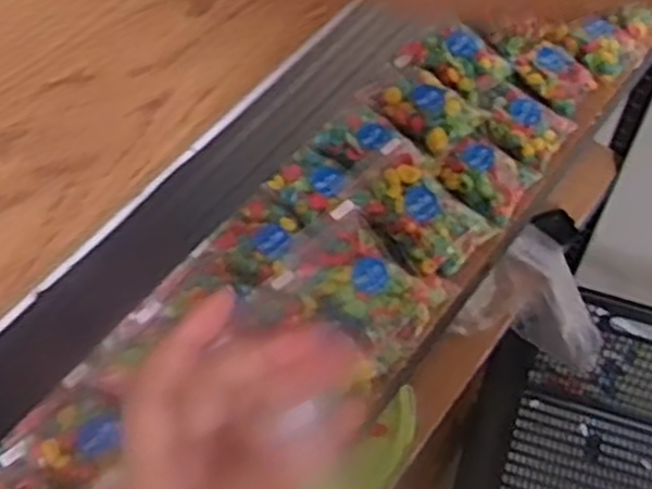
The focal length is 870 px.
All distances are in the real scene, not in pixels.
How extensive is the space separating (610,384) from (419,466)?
0.455 m

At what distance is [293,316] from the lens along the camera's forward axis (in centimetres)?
66.4

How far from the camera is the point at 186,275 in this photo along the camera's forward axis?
68.3cm

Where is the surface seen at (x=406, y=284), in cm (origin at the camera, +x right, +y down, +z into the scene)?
(6.3, 3.1, 67.0)

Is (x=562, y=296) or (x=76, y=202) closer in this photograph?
(x=76, y=202)

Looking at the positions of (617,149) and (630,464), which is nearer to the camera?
(617,149)

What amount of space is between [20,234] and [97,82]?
2.20 inches

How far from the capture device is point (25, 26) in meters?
0.289

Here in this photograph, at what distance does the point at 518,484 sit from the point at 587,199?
1.676ft

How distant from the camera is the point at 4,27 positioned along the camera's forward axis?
0.947 feet

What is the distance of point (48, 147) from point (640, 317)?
1144 mm

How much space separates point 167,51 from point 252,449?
0.458 feet

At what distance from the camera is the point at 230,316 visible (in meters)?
0.311

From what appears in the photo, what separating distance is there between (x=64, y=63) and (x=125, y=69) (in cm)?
2.0

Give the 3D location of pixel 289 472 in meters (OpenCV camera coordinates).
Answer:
(-0.012, 0.080, 0.315)

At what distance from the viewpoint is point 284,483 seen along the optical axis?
0.313m

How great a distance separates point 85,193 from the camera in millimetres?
255

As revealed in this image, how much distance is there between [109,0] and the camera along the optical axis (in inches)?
11.63

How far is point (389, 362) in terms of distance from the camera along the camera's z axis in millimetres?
668

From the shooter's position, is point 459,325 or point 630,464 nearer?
point 459,325

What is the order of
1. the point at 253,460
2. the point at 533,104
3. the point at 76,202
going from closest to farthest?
the point at 76,202 < the point at 253,460 < the point at 533,104

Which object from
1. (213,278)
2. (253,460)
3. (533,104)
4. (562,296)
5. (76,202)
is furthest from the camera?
(562,296)

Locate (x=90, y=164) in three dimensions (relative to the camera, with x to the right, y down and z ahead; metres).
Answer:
(-0.068, -0.023, 0.259)
